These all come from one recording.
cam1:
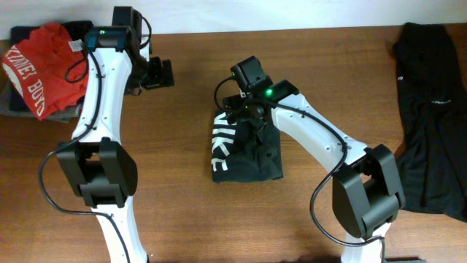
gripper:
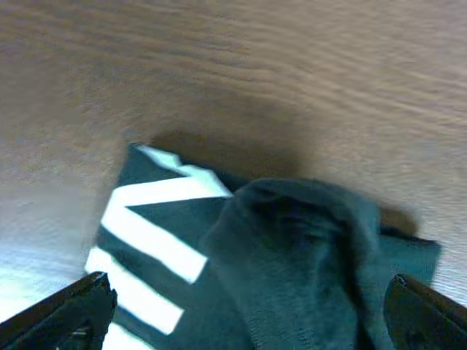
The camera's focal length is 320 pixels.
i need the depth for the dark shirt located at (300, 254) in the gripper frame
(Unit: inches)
I'd say 4.8 inches.

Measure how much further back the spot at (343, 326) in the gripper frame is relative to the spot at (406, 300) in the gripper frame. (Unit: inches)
Looks like 1.5 inches.

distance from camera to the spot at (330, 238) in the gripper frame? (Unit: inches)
Close to 4.8 inches.

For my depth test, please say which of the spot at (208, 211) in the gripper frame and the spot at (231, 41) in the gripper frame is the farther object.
The spot at (231, 41) in the gripper frame is more distant.

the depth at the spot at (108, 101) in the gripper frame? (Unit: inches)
It's roughly 8.4 inches from the lens.

